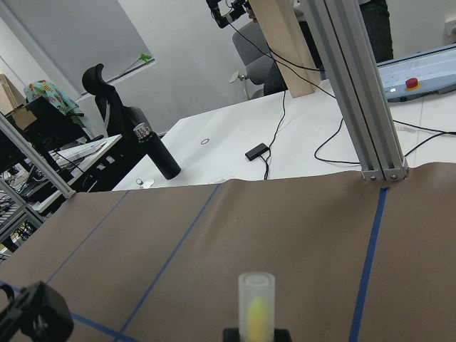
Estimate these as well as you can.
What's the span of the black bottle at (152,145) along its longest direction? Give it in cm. 23.3
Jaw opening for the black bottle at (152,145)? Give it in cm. 6.7
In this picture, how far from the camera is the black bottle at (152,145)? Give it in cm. 117.9
